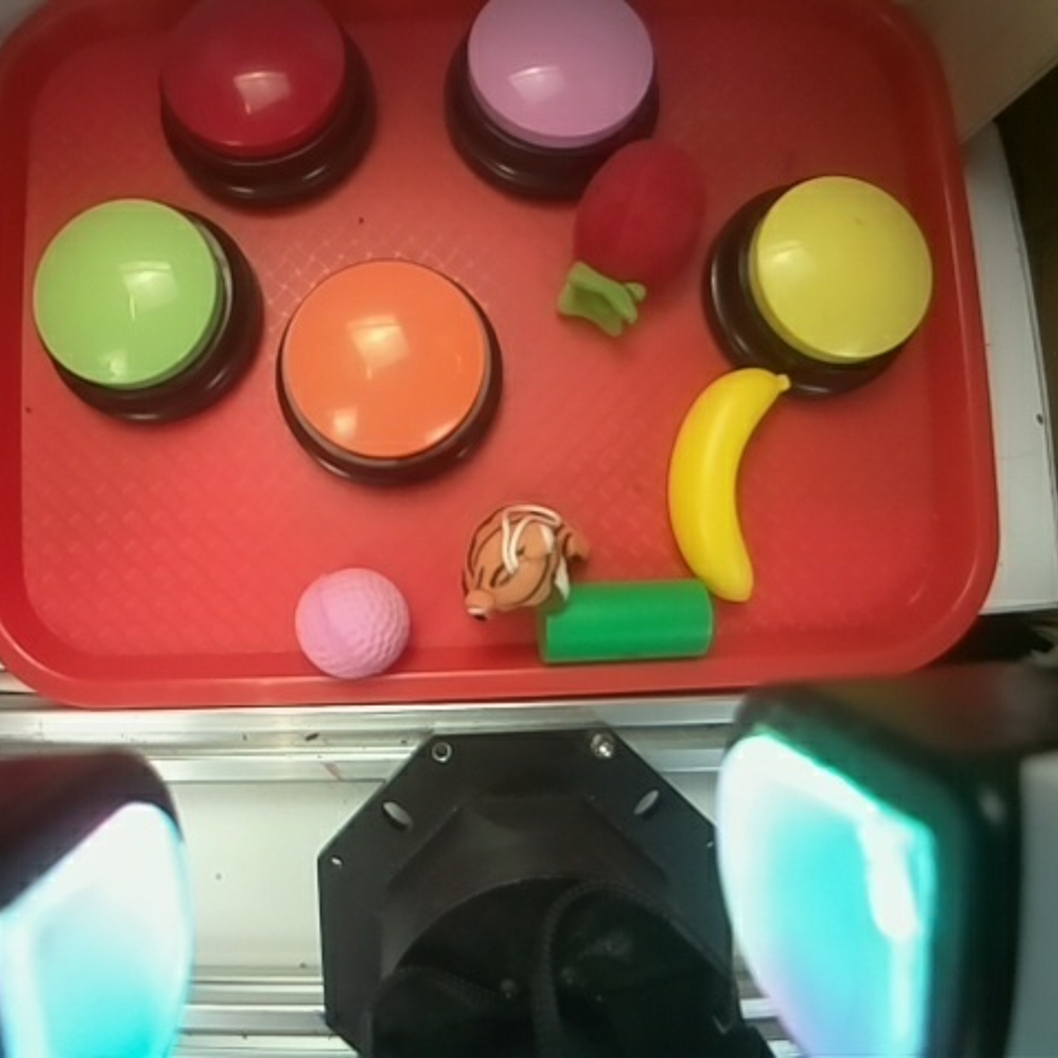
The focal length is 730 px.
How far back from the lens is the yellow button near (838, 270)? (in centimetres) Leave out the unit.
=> 25.6
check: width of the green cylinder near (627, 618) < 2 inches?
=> Yes.
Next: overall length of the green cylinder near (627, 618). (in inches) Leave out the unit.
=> 2.5
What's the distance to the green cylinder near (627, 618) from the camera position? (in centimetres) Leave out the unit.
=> 26.5
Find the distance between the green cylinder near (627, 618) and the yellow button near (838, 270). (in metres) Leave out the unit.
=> 0.148
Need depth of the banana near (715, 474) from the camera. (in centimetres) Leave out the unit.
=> 27.0
